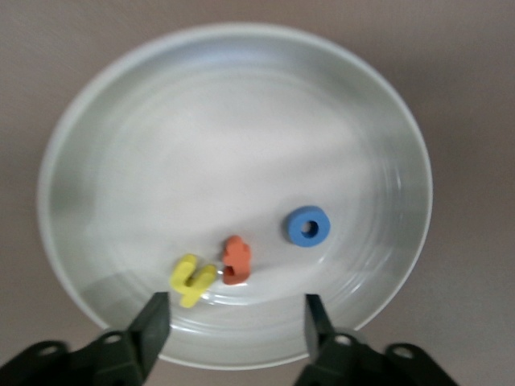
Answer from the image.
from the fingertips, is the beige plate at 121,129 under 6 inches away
Yes
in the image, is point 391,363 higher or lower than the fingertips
Lower
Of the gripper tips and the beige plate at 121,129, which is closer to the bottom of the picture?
The gripper tips
